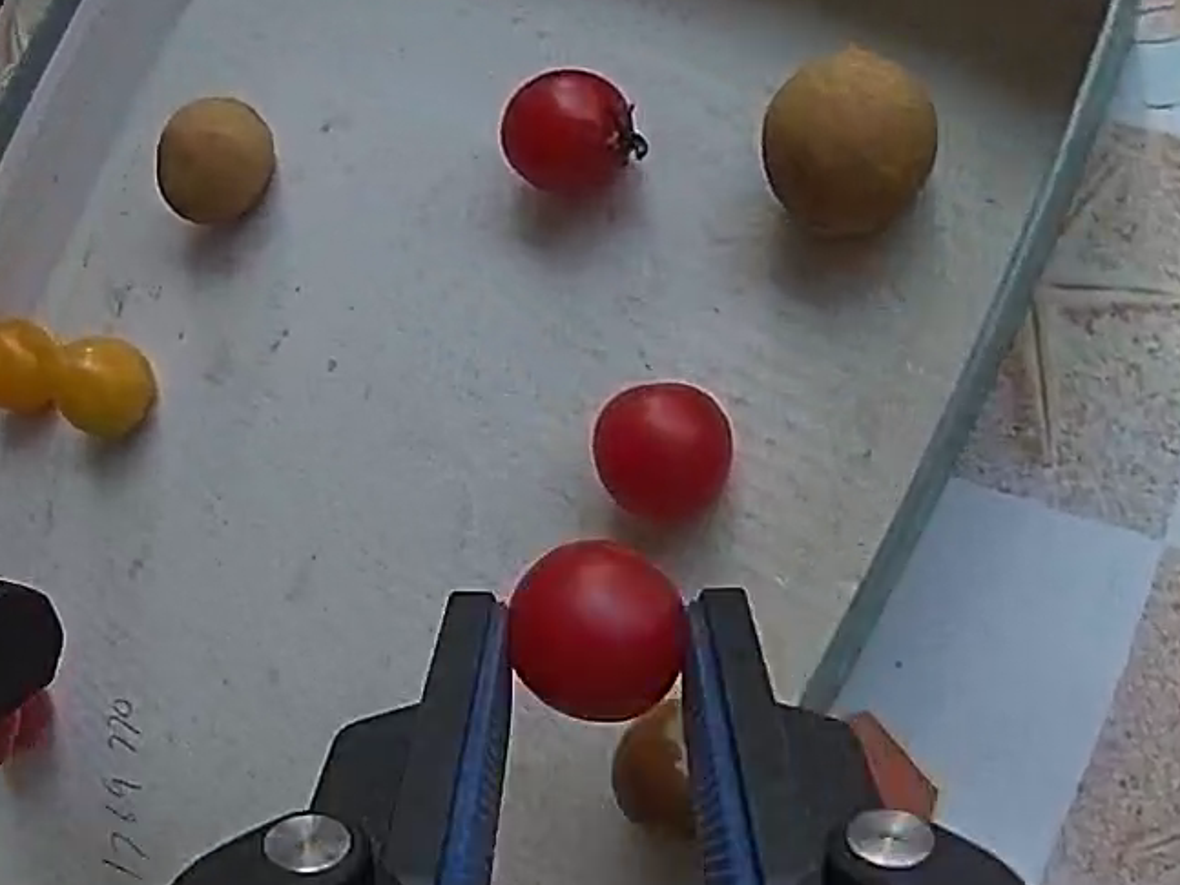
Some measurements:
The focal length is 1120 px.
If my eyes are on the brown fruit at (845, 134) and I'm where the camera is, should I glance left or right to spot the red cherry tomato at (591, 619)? Left.
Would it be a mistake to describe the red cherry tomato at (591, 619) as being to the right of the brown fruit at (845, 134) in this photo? Yes.
